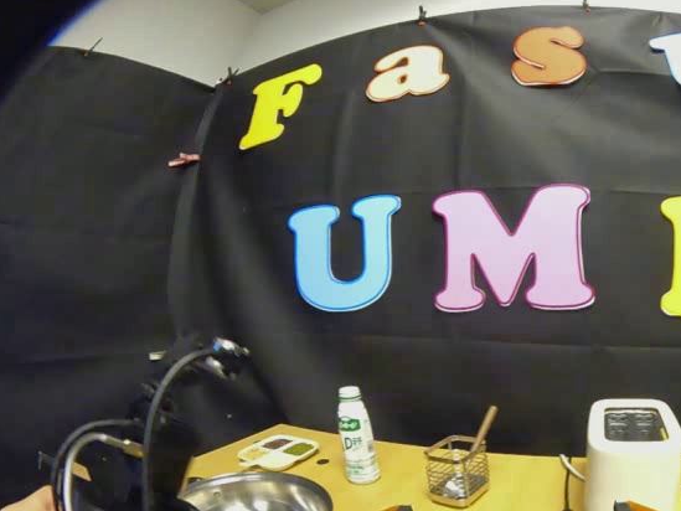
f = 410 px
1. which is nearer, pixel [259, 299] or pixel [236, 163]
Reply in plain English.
Of pixel [259, 299] and pixel [236, 163], the one in front from the camera's view is pixel [259, 299].
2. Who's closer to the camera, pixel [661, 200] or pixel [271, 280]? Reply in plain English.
When pixel [661, 200] and pixel [271, 280] are compared by distance to the camera, the closer is pixel [661, 200].
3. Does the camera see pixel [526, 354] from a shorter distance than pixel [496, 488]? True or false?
False.
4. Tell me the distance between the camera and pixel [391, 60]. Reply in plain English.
The image puts pixel [391, 60] at a depth of 117.8 cm.
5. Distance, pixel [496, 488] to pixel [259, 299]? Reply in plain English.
The distance from pixel [496, 488] to pixel [259, 299] is 90.5 cm.
